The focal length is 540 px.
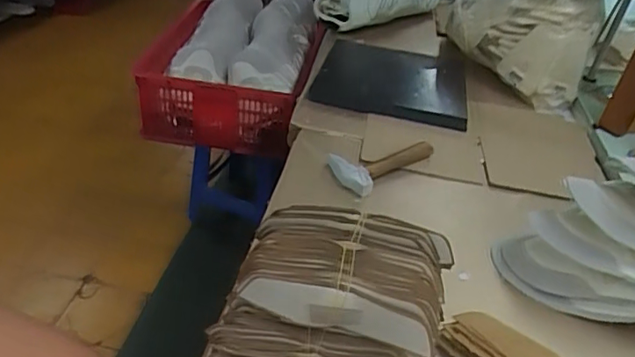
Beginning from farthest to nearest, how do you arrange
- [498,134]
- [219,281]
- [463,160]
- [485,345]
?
[219,281], [498,134], [463,160], [485,345]

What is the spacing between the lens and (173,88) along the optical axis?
1.251m

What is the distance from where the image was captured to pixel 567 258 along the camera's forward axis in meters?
0.642

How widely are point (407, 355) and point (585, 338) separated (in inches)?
10.31

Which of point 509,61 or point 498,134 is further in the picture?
point 509,61

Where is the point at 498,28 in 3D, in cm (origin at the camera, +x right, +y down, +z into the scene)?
(37.0, -30.7, 110.6)

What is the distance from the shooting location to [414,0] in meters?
1.423

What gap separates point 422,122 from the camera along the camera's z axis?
94.8cm

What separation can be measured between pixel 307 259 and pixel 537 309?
1.059 feet

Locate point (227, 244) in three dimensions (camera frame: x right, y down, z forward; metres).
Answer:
(-0.285, 0.206, 1.681)

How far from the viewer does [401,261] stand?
53.0 centimetres

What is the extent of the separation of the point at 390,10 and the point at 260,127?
0.449 m

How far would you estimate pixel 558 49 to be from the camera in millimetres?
1061

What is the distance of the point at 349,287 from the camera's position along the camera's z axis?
18.91 inches

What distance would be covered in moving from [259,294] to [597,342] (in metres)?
0.401

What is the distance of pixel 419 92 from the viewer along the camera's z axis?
106.8 cm

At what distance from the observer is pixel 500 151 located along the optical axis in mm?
953

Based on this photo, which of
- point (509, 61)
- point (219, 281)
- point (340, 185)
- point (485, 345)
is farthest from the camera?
point (219, 281)

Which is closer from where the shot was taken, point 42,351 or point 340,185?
point 42,351

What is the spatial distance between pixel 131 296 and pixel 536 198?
1.130 m

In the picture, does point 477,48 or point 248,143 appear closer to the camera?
point 477,48

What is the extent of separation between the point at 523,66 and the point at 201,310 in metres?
1.245

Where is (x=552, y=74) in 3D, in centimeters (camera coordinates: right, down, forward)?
(46.2, -20.5, 106.5)
